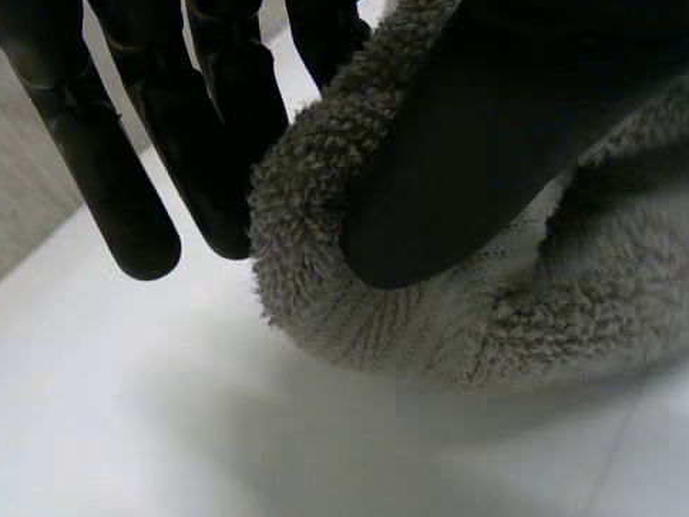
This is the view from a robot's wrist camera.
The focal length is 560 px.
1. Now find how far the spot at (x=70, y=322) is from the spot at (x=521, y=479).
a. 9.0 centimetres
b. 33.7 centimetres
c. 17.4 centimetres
b
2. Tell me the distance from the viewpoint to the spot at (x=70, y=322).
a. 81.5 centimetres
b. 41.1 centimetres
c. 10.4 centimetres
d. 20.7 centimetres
b
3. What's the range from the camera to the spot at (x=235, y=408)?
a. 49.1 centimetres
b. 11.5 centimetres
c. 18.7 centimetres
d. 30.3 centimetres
d
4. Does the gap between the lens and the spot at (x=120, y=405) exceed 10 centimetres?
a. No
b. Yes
b
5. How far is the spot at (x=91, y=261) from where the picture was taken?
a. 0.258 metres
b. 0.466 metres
b
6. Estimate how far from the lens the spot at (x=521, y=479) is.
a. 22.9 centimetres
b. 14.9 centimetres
a
